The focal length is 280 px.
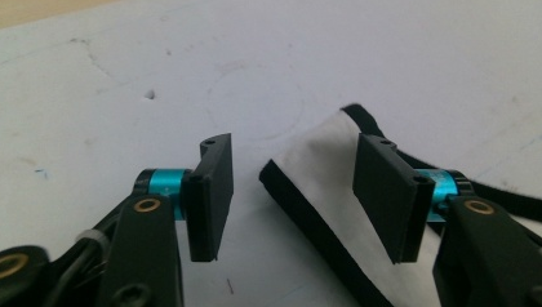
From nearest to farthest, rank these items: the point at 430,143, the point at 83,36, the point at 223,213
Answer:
the point at 223,213
the point at 430,143
the point at 83,36

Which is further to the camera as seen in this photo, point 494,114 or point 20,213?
point 494,114

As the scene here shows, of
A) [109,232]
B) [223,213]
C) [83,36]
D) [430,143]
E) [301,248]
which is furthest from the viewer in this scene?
[83,36]

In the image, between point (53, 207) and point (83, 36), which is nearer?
point (53, 207)

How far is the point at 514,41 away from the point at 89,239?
0.246 meters

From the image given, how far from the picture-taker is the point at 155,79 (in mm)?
152

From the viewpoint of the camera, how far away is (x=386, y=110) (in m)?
0.146

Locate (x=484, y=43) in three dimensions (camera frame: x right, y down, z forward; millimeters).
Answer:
(136, -70, 177)

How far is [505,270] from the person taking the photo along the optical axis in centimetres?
5.2

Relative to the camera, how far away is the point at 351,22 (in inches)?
7.23

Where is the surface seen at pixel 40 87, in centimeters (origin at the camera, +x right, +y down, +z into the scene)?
(-12.3, -3.5, 14.7)

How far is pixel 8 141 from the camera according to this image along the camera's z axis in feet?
0.426

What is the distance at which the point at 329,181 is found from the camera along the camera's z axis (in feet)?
0.353

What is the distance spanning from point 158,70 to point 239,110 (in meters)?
0.055

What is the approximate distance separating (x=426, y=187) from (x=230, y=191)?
64mm

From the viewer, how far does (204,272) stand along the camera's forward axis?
0.340 ft

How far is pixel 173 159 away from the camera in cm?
12.8

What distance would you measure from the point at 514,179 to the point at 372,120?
0.223 ft

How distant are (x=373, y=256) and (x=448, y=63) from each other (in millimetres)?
128

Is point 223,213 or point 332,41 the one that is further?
point 332,41

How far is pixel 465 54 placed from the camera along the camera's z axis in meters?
0.171

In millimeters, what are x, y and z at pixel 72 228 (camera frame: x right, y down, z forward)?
(-79, 30, 110)

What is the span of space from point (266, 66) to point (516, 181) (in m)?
0.135
